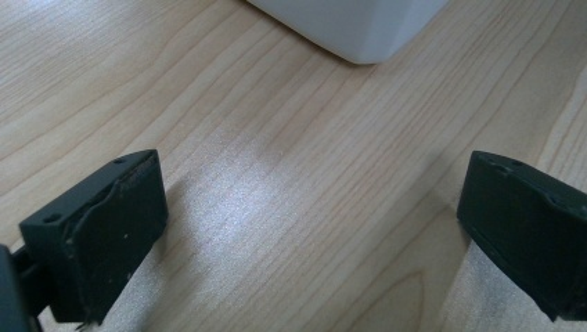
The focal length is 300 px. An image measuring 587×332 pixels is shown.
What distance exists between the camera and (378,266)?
0.094 metres

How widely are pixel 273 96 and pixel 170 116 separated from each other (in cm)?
4.0

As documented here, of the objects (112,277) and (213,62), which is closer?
(112,277)

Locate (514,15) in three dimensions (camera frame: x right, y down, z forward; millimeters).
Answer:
(100, -69, 136)

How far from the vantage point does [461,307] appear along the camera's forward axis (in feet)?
0.295

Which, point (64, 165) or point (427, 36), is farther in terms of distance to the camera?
point (427, 36)

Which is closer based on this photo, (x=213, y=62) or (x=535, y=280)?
(x=535, y=280)

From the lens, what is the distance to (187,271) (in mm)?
92

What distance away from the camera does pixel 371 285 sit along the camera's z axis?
0.092m

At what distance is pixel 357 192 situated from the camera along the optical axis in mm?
103

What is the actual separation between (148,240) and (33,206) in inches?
2.08

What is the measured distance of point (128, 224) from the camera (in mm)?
70

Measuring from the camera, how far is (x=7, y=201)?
100mm

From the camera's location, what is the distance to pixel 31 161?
105 mm

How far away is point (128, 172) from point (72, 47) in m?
0.091

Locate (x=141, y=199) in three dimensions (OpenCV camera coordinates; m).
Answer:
(-0.039, 0.009, 0.076)

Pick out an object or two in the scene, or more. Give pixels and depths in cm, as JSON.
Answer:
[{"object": "box", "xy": [360, 26], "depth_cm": 10.0}]

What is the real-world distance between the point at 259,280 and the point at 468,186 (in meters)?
0.067
